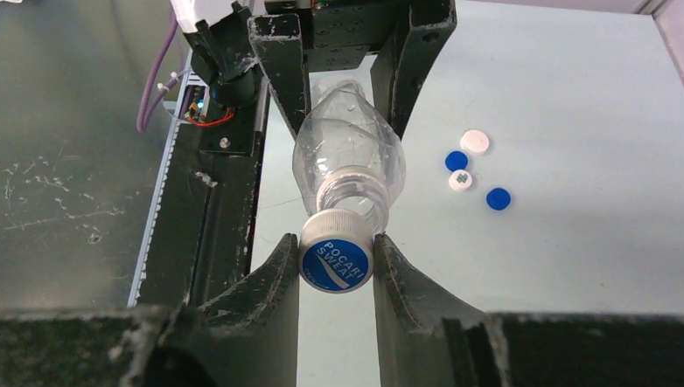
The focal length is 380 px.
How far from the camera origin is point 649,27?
0.71 meters

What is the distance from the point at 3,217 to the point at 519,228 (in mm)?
664

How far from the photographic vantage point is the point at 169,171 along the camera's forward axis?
502 mm

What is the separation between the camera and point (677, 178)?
0.57 metres

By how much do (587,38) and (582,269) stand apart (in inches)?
17.54

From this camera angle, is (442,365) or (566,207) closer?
(442,365)

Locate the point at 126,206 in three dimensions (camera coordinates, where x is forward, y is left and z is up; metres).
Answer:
(0.478, 0.277, -0.017)

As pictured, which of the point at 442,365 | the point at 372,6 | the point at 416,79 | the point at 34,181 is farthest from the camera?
the point at 34,181

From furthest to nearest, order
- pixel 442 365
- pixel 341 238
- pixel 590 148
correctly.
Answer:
pixel 590 148 → pixel 341 238 → pixel 442 365

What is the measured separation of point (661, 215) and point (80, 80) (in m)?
0.88

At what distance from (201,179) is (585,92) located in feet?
2.06

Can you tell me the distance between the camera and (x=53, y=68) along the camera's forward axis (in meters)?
0.56

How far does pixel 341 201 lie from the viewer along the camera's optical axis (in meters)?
0.17

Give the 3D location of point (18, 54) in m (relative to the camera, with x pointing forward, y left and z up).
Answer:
(0.568, 0.494, 0.213)

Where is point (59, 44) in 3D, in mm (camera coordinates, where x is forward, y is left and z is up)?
(582, 442, 234)

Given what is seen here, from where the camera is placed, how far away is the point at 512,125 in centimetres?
58.4

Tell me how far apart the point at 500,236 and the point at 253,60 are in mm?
394

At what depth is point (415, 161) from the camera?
0.54m

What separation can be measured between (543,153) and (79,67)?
0.72 m

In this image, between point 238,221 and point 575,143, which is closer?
point 238,221

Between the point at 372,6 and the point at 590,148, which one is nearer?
the point at 372,6

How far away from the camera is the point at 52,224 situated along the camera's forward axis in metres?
0.46

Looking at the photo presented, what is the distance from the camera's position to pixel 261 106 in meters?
0.56
